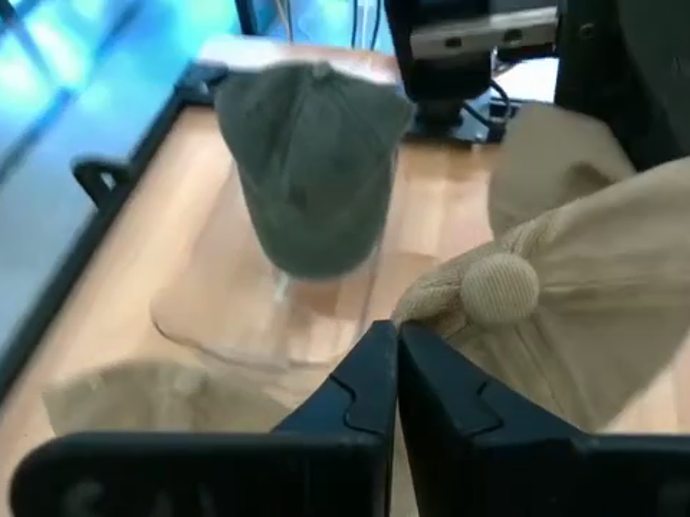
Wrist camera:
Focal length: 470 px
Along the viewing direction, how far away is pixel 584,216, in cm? 10.6
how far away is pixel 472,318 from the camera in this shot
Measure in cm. 10.3
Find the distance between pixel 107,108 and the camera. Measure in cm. 212.9
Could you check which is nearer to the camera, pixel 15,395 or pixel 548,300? pixel 548,300
